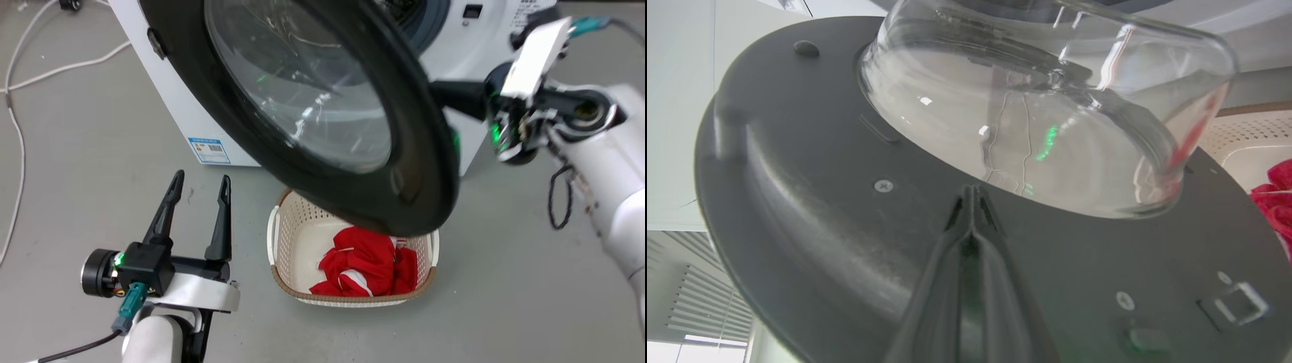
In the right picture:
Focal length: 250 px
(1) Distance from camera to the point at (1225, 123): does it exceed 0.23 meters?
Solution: Yes.
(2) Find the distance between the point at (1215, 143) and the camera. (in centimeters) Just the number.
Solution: 44.6
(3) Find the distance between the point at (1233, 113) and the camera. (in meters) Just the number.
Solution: 0.349
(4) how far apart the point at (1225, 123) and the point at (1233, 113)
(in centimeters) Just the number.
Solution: 4.7
